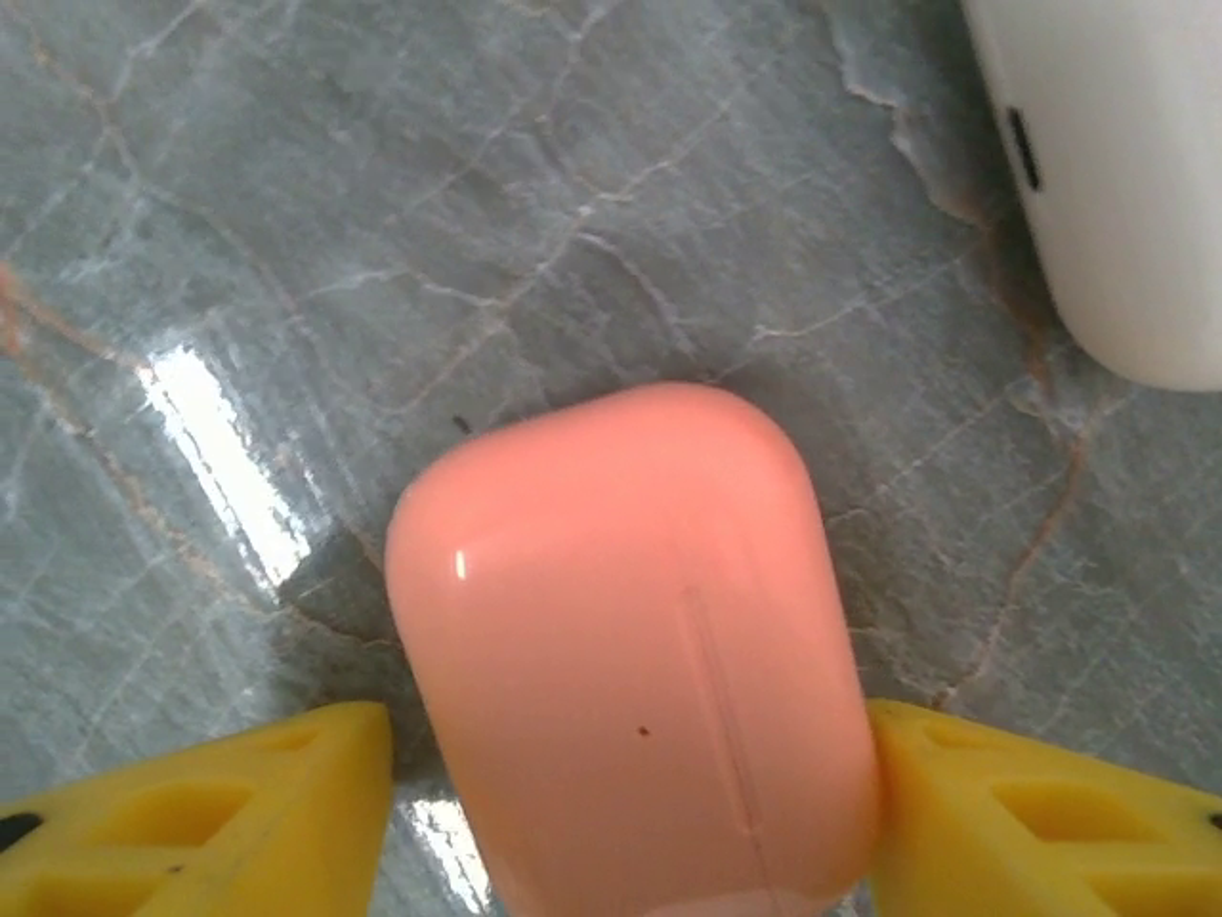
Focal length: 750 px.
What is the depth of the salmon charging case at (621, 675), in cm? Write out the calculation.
Real size ≈ 4.2 cm
Edges: (433, 721), (843, 623)
Size in the image = √((843 − 433)² + (721 − 623)²) = 422 px
Depth = focal length × real size ÷ size in the image = 750 × 4.2 ÷ 422 = 7.5 cm
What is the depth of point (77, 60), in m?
0.080
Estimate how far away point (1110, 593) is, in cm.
9.0
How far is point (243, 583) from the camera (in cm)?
9.1
